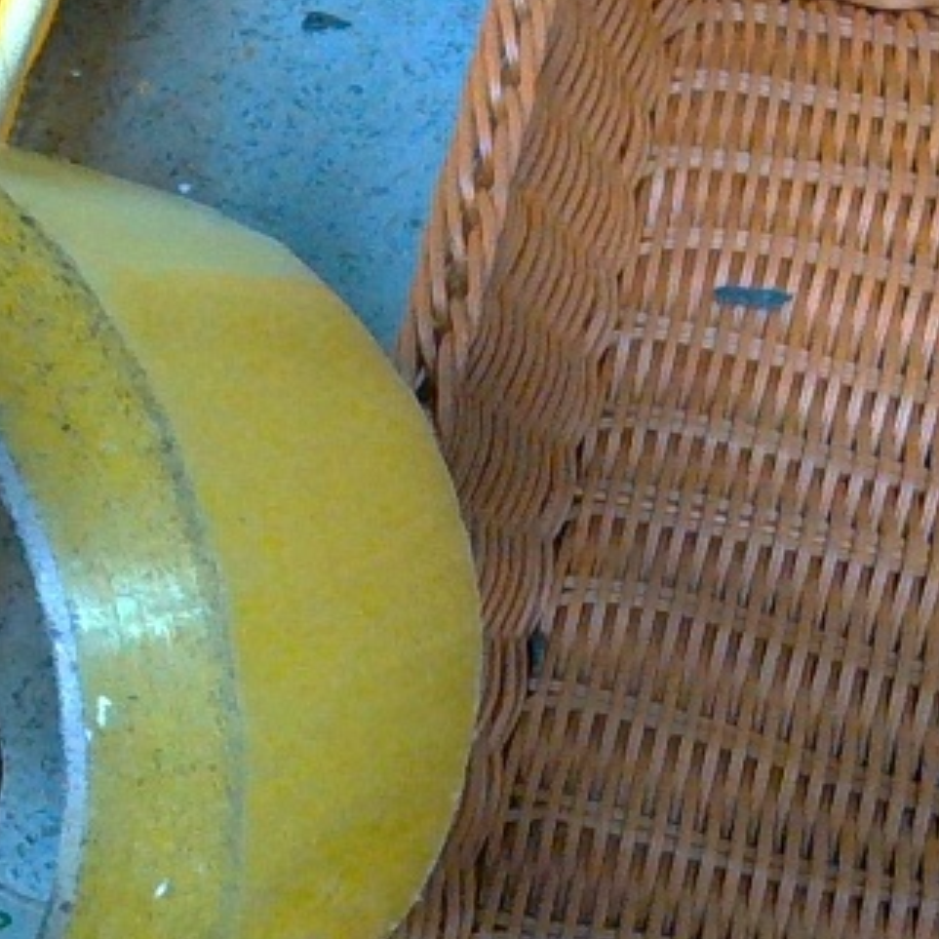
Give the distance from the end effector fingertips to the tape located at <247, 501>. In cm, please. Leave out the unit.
3
